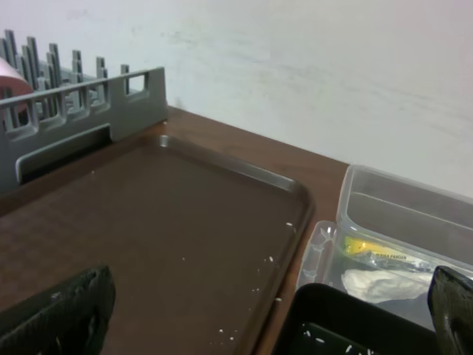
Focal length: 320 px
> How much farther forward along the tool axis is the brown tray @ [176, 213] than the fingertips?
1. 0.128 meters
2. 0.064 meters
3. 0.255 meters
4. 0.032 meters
3
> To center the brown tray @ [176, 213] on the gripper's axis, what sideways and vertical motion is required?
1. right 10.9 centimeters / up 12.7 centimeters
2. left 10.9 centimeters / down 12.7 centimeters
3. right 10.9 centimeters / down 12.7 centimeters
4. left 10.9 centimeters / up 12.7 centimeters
2
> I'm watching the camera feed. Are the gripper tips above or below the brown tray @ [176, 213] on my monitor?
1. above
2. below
2
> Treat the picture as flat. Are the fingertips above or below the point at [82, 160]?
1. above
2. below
2
